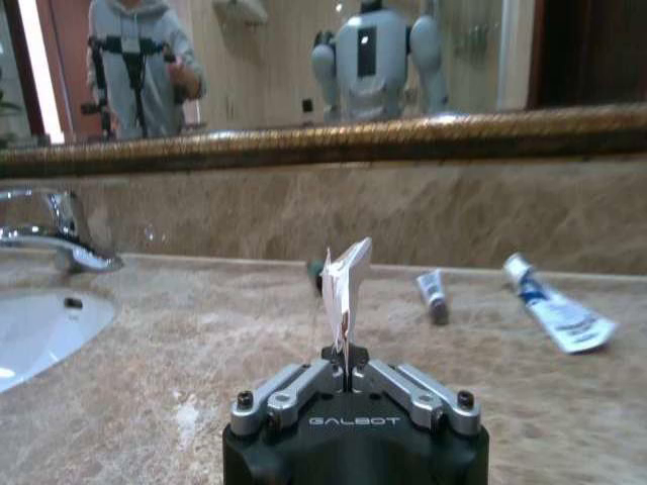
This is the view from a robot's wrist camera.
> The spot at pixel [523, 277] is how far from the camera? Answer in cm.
In this image, the depth of the spot at pixel [523, 277] is roughly 43.6 cm.
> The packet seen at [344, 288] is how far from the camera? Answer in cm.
In this image, the depth of the packet seen at [344, 288] is roughly 22.8 cm.
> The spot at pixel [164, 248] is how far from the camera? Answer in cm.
In this image, the depth of the spot at pixel [164, 248] is roughly 67.0 cm.
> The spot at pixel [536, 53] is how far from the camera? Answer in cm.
In this image, the depth of the spot at pixel [536, 53] is roughly 141.0 cm.
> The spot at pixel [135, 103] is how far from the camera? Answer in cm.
In this image, the depth of the spot at pixel [135, 103] is roughly 152.1 cm.
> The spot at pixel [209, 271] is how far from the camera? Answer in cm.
In this image, the depth of the spot at pixel [209, 271] is roughly 59.1 cm.
